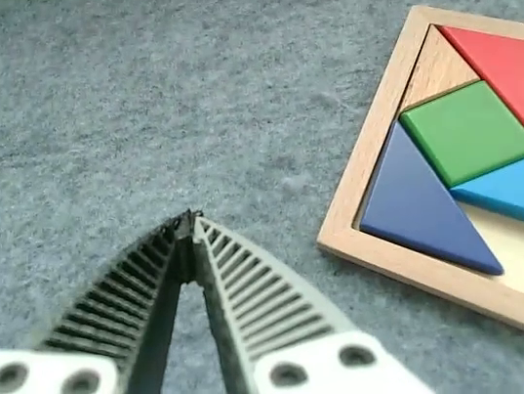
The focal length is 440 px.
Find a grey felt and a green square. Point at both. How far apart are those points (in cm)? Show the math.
Grey felt: at (110, 78), depth: about 23.5 cm
Green square: at (465, 130), depth: about 16.7 cm
Difference in the image plane: about 15.4 cm
Depth difference = 23.5 - 16.7 = 6.8 cm
Distance = sqrt(difference in the image plane^2 + depth difference^2) = sqrt(15.4^2 + 6.8^2) = 16.8 cm
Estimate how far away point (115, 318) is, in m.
0.089
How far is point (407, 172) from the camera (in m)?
0.166
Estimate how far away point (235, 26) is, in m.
0.232
